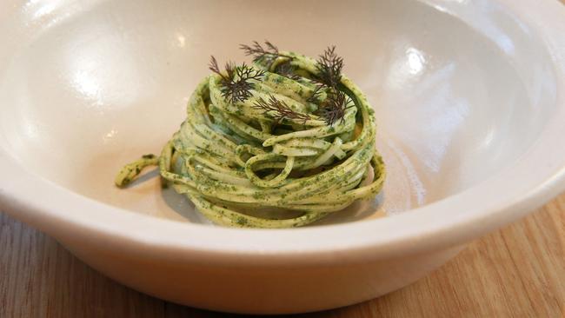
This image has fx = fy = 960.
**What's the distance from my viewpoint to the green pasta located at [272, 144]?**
~13.7 inches.

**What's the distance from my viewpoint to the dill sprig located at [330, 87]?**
~14.3 inches.

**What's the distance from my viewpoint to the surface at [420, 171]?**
~15.1 inches.

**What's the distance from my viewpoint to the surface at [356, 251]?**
~10.3 inches.

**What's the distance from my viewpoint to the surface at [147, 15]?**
~16.3 inches.

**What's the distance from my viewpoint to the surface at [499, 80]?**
~14.8 inches.

